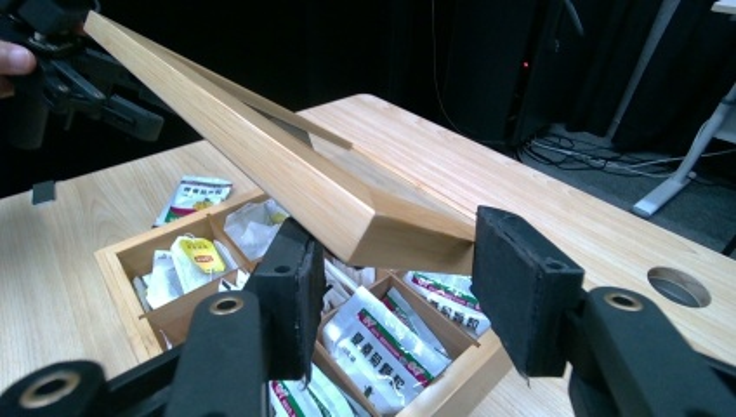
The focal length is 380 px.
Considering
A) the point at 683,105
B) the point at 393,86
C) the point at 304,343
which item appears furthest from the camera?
the point at 683,105

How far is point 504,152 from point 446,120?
32.1 centimetres

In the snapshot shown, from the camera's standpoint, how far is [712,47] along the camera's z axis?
1628mm

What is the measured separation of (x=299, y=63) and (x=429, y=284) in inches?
42.43

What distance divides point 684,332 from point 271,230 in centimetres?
34.9

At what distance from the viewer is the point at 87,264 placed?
352 mm

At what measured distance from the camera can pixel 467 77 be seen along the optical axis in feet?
5.593

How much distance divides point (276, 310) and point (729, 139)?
2.107 metres

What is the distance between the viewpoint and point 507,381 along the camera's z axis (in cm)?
27.4

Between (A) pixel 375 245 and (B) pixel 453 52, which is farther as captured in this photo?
(B) pixel 453 52

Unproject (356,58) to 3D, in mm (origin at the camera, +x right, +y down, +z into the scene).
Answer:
(-38, -529, 1329)

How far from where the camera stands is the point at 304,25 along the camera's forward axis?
1.115 meters

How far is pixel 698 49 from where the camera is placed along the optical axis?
1.660 metres

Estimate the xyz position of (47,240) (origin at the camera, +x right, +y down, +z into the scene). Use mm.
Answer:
(-323, 33, 378)

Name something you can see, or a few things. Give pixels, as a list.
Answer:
- raised lid (261, 164)

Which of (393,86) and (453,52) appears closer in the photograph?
(393,86)

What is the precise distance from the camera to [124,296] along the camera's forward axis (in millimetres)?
233

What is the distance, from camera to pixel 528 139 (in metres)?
2.015
